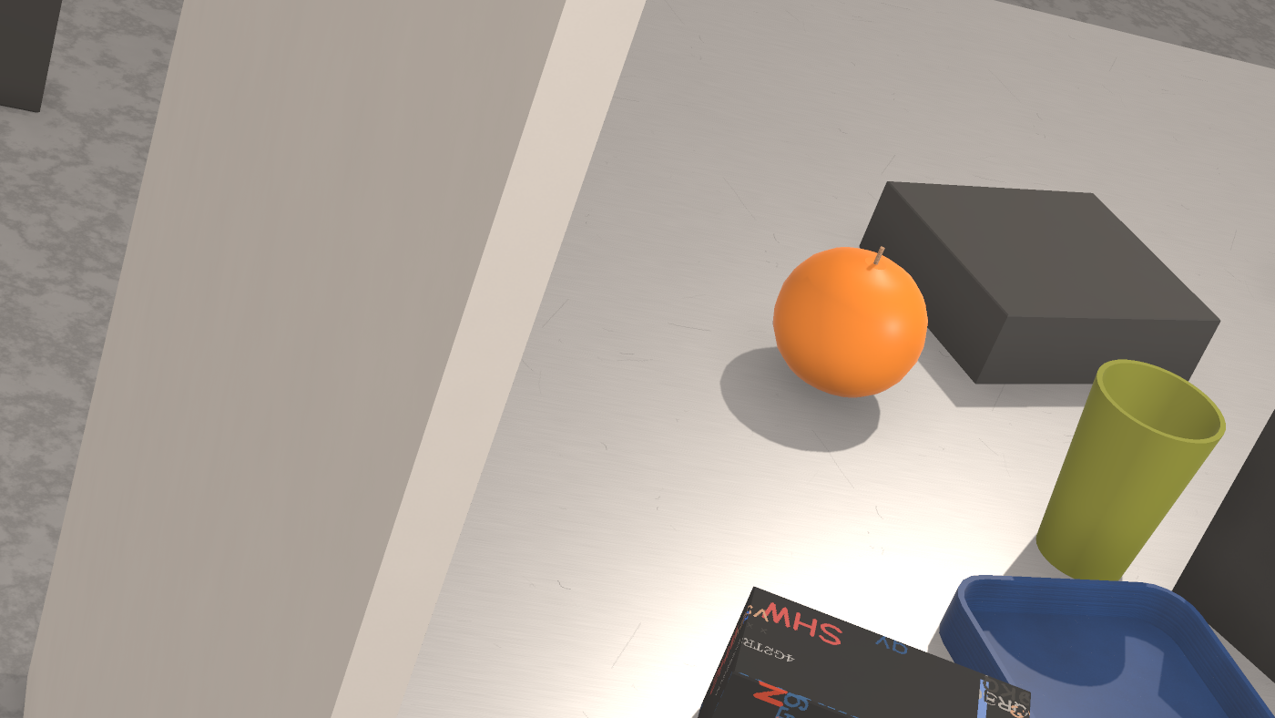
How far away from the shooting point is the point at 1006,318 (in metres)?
1.281

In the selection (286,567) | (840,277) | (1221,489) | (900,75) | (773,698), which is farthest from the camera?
(900,75)

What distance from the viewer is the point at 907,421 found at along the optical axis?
49.07 inches

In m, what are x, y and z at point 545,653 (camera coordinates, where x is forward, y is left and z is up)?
(0.984, 0.040, -0.128)

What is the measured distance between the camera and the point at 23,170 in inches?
111.89

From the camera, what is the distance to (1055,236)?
1.388 m

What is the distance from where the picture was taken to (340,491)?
2.478 ft

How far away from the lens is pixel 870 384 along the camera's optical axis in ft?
3.981

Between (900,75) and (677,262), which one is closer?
(677,262)

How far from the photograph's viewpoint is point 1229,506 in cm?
115.4

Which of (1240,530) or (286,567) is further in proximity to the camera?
(1240,530)

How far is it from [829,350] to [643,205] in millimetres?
205

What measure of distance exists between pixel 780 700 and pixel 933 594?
233mm

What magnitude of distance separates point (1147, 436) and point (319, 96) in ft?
1.436

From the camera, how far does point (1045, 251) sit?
136.4 cm

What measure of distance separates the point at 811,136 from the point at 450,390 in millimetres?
909

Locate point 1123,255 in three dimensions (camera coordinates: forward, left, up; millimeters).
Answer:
(1396, -299, 64)
